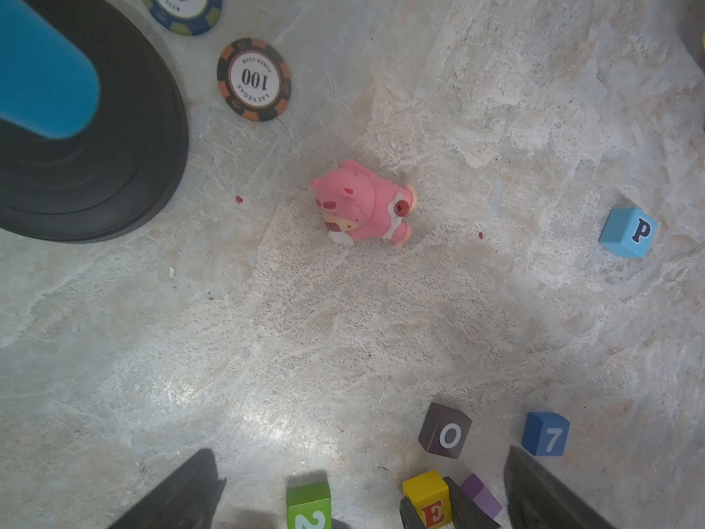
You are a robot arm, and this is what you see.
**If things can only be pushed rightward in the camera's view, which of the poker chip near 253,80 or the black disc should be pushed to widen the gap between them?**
the poker chip

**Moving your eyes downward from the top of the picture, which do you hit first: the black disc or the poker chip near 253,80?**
the poker chip

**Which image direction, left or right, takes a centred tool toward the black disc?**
left

